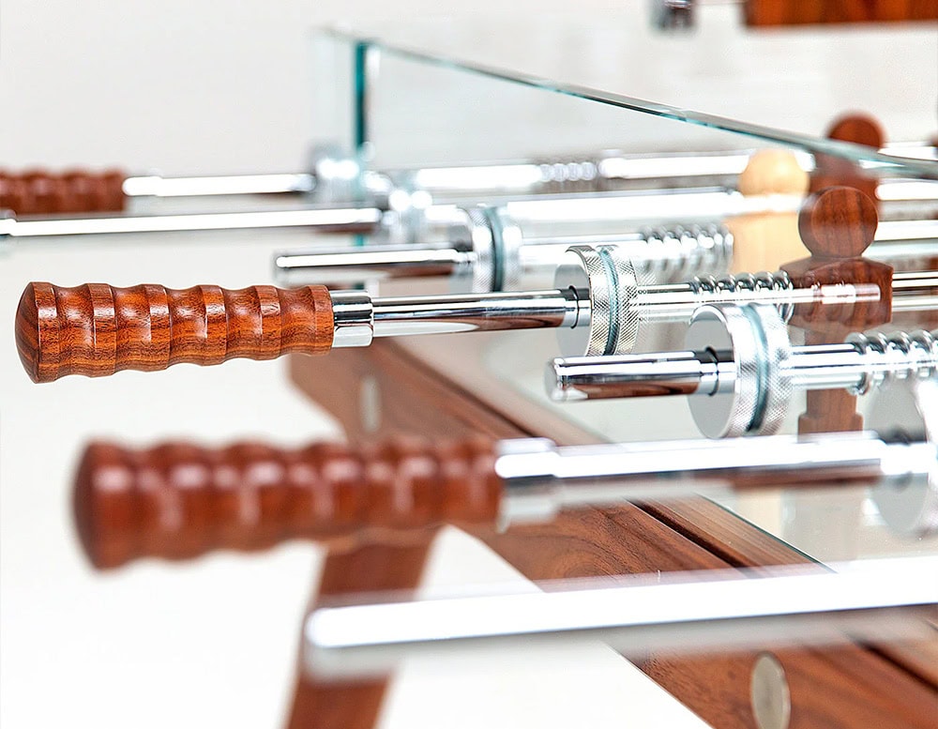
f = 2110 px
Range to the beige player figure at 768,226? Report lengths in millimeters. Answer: Approximately 931 millimeters.
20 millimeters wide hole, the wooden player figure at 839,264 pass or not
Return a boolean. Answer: false
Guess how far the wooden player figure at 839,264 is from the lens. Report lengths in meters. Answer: 0.845 meters from the camera.
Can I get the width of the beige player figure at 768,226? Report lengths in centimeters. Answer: Probably around 3.1 centimeters.
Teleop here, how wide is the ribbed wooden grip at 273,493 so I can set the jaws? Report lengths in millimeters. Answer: Looks like 30 millimeters.
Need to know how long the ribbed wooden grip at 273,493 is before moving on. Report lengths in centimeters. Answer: 13.4 centimeters.
